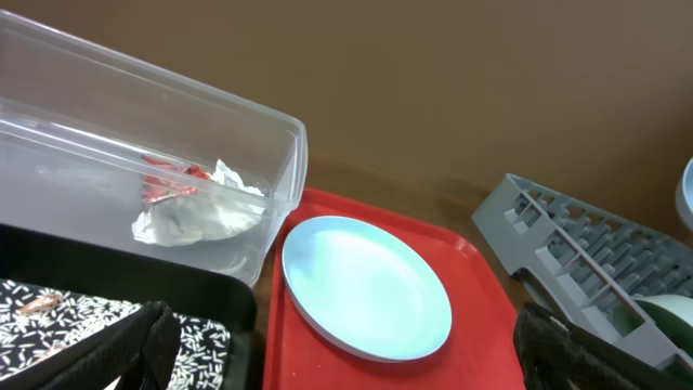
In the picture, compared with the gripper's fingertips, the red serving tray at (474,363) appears lower.
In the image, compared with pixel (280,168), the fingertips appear lower.
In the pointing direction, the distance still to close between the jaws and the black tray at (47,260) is 12 cm.
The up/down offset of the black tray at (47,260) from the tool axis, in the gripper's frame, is 7 cm down.
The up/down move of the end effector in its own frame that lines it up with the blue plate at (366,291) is 18 cm down.
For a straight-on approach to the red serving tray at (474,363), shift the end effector 13 cm to the right and 23 cm down.
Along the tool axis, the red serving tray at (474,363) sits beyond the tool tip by 16 cm.
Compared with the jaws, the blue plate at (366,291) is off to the right.
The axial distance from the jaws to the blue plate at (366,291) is 21 cm.
